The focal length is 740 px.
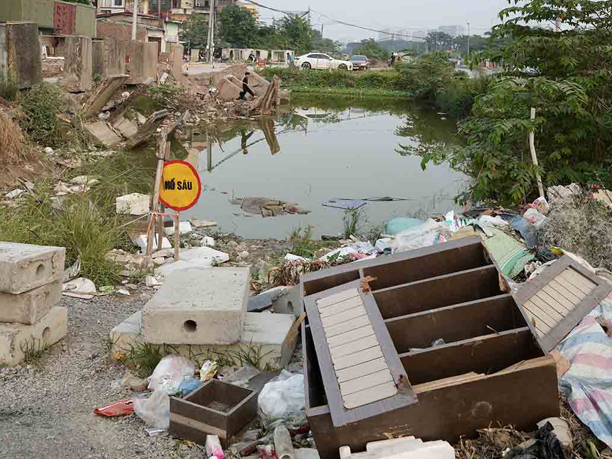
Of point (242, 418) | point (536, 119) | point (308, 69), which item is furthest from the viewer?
point (308, 69)

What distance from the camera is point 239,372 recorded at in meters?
4.93

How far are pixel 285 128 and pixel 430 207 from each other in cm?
1396

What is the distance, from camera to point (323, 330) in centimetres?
428

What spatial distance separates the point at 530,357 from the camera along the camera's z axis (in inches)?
155

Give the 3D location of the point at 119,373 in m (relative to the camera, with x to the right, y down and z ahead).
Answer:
(-1.31, 1.01, 5.15)

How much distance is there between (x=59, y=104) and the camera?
16.3 m

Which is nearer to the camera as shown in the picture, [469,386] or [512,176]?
[469,386]

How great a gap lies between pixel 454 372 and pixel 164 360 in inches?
79.3

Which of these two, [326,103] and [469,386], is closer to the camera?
[469,386]

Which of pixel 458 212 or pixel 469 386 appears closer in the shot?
pixel 469 386

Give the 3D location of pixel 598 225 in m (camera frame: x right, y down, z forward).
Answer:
(2.67, -0.04, 6.78)

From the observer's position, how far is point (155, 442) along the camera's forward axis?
423cm

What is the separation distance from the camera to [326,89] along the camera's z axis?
45.1 m

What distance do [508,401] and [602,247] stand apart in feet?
11.2

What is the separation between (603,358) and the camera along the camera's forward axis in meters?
4.57

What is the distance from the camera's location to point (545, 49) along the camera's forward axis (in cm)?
996

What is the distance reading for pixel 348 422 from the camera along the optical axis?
3513mm

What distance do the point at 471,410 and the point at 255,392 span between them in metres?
1.39

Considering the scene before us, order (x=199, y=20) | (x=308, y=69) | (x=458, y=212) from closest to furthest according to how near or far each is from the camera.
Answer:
(x=458, y=212), (x=308, y=69), (x=199, y=20)

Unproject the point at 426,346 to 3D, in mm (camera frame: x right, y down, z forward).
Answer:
(701, 682, 4319)

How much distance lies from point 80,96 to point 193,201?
13.2 meters

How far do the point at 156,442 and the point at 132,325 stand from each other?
1332mm
